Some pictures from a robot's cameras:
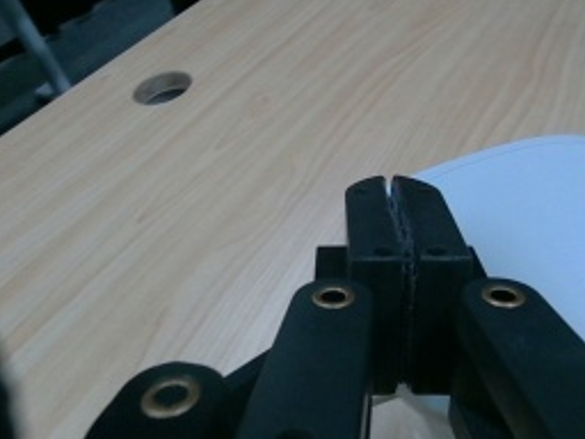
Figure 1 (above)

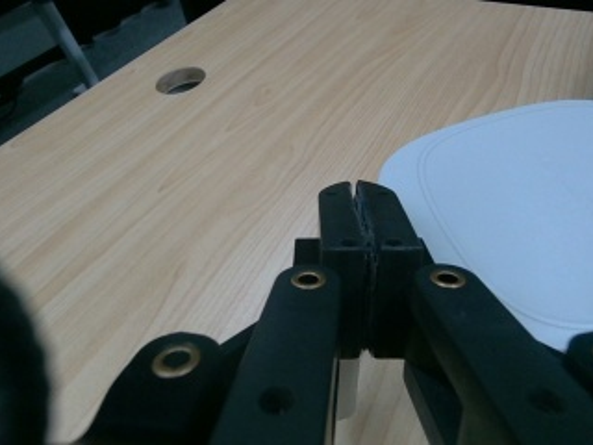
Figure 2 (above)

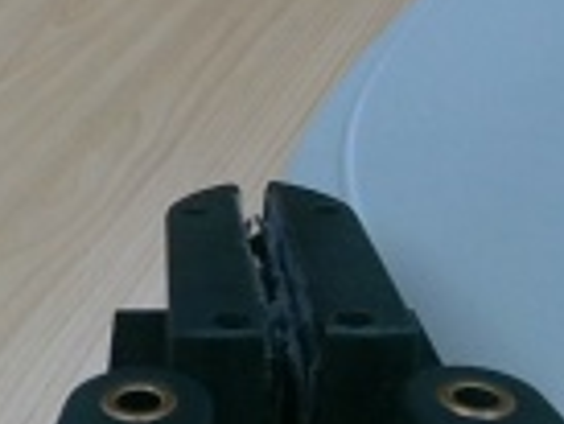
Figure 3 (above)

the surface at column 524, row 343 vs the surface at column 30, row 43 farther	the surface at column 30, row 43
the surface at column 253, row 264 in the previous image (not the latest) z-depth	0.237 meters
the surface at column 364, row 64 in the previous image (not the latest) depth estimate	0.371 meters
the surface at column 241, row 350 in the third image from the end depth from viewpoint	0.235 meters
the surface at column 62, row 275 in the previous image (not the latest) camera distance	0.253 meters
